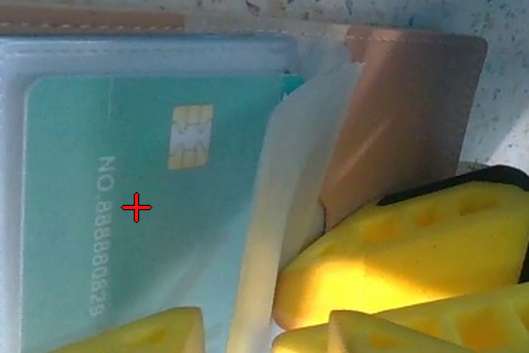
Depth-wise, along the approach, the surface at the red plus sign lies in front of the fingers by 1 centimetre.
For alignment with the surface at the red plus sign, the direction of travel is left.
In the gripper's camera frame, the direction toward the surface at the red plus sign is up.
